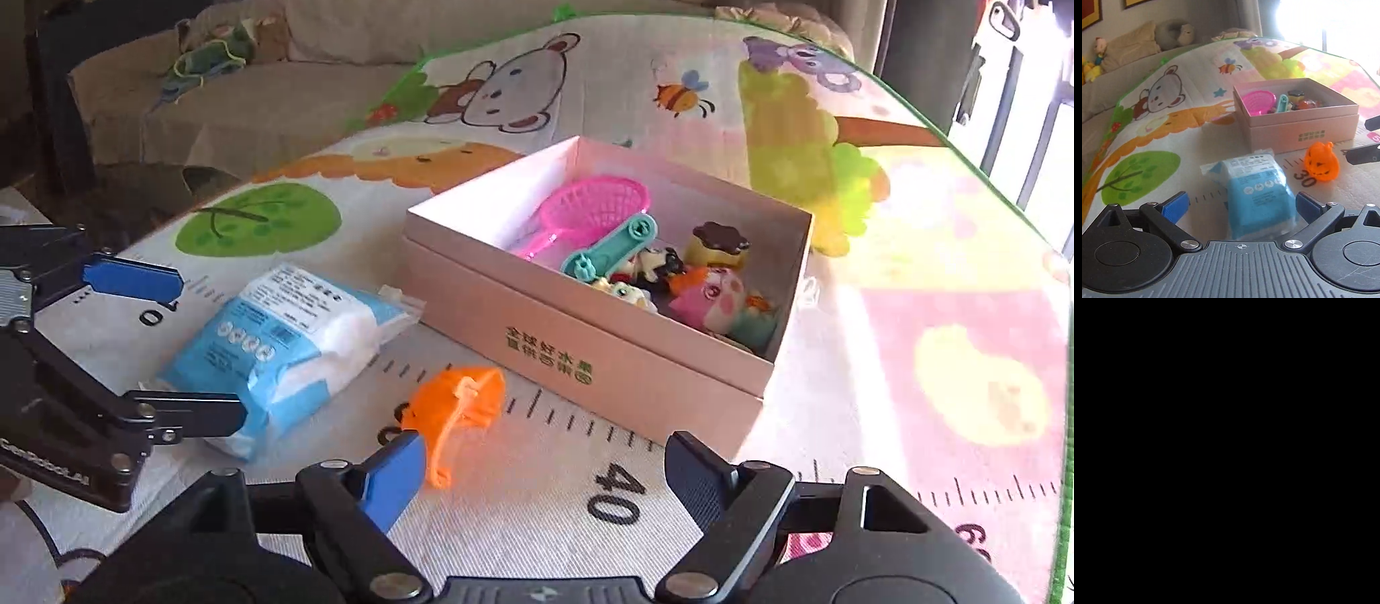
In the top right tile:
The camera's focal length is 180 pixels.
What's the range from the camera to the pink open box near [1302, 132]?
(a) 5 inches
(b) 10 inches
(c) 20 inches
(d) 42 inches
b
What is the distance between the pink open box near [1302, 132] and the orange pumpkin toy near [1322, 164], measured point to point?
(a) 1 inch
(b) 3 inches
b
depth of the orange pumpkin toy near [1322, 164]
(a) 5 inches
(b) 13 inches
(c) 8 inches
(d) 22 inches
c
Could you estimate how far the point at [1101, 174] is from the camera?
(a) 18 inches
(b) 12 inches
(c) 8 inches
b
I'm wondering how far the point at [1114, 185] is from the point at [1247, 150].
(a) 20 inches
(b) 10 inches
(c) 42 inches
b
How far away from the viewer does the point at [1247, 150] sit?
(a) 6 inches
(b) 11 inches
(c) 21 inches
b
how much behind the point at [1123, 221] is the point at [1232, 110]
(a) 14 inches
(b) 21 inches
a
